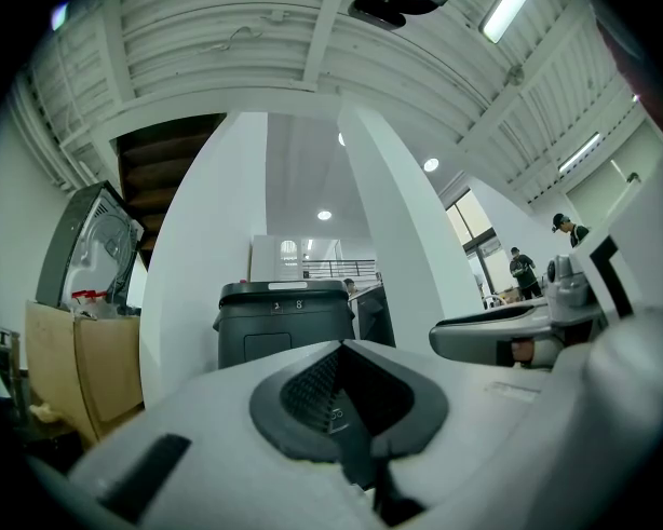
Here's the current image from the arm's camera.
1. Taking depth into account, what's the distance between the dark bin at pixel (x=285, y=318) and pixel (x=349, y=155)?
Straight line: 97.3 centimetres.
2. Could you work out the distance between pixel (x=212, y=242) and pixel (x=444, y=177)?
It comes to 673.6 centimetres.
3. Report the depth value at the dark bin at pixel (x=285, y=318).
54.1 centimetres.
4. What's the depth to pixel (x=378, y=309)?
Looks like 83.6 centimetres.
